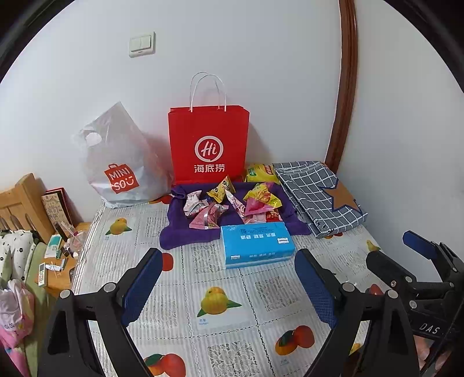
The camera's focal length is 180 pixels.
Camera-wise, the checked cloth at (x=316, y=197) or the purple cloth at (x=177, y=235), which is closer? The purple cloth is in front.
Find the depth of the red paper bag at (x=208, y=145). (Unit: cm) It's about 50.5 centimetres away.
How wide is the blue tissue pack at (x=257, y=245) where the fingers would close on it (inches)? Just about 3.7 inches.
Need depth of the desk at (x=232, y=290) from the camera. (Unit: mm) It's roughly 334 millimetres from the lens.
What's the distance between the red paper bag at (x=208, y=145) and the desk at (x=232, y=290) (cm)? Somewhere around 39.3 centimetres.
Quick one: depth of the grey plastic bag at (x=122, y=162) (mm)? Its depth is about 417 millimetres.
